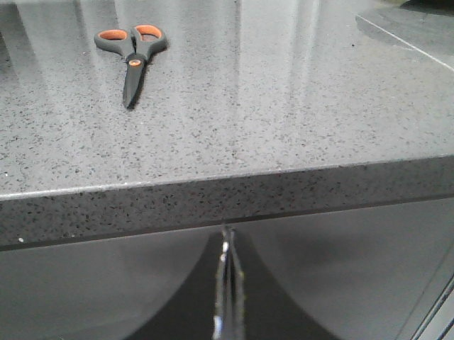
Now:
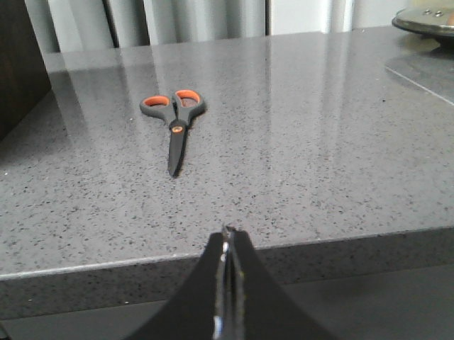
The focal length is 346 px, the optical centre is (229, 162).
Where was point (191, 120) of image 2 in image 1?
[151, 55]
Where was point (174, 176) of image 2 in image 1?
[129, 108]
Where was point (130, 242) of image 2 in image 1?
[76, 171]
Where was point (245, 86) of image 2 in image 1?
[212, 26]
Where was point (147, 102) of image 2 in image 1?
[102, 35]
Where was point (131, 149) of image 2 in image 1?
[82, 82]
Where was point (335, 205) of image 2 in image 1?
[298, 139]
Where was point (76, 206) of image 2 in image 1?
[16, 135]
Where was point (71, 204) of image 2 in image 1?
[10, 133]
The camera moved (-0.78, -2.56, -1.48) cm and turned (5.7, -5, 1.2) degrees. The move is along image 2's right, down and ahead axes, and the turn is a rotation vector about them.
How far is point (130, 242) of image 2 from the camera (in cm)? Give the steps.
Same point in image 1: (76, 171)
Lens distortion: small
With the camera's turn undone = (76, 171) rotated by (-5.7, 5, -1.2) degrees = (110, 208)
Disparity in y = 208 − 242 = -34 px
Pixels from centre = 208 − 162 = 46 px
Depth = (focal length × move down − pixels from centre × move ahead) ÷ disparity = (346 × (-2.56) − 46 × (-1.48)) ÷ (-34) = (-885.76 − (-68.08)) ÷ (-34) = -817.68 ÷ (-34) = 24.0 cm
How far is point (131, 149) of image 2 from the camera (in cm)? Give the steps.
Same point in image 1: (82, 82)
Lens distortion: small
With the camera's turn undone = (82, 82) rotated by (-5.7, 5, -1.2) degrees = (117, 122)
Disparity in y = 122 − 149 = -27 px
Pixels from centre = 122 − 162 = -40 px
Depth = (focal length × move down − pixels from centre × move ahead) ÷ disparity = (346 × (-2.56) − (-40) × (-1.48)) ÷ (-27) = (-885.76 − 59.2) ÷ (-27) = -944.96 ÷ (-27) = 35.0 cm
